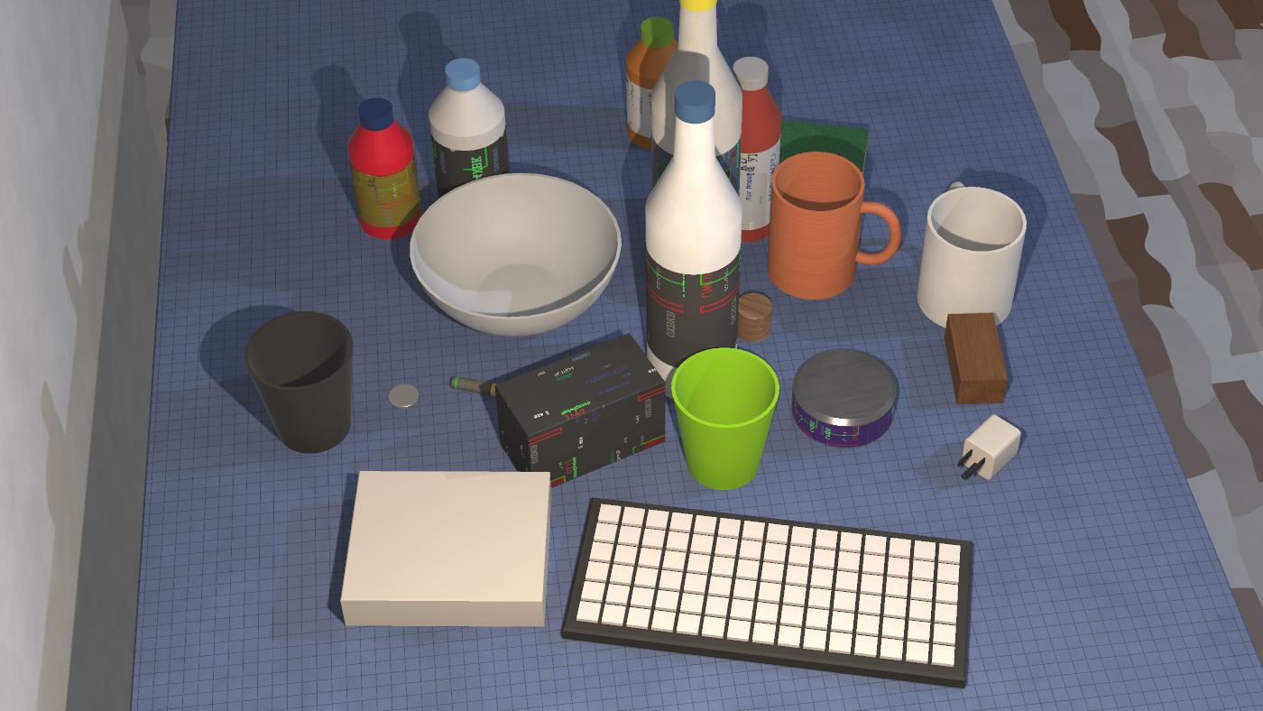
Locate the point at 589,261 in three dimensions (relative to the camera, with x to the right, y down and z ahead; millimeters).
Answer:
(-37, -83, 1724)

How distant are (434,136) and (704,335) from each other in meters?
0.327

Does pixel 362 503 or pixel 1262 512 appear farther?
pixel 1262 512

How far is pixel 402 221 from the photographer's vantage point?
5.793ft

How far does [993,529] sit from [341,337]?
545 mm

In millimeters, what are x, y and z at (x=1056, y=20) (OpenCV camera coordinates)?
(656, -517, 3004)

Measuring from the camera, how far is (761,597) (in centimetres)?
147.7

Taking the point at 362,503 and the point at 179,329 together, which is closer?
the point at 362,503

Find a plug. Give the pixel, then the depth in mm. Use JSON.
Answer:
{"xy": [990, 447], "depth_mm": 1555}

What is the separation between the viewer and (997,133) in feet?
6.121

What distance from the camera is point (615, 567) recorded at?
4.916 ft

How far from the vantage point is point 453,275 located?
1722 mm

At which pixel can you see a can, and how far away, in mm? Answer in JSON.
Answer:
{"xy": [843, 398], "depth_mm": 1589}

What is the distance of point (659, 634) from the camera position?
1.458 metres

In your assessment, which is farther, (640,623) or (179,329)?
(179,329)

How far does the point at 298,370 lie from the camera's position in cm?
161.7

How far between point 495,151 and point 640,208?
15.3 centimetres

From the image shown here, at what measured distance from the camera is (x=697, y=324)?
1.567m

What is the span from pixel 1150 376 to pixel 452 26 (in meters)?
1.052
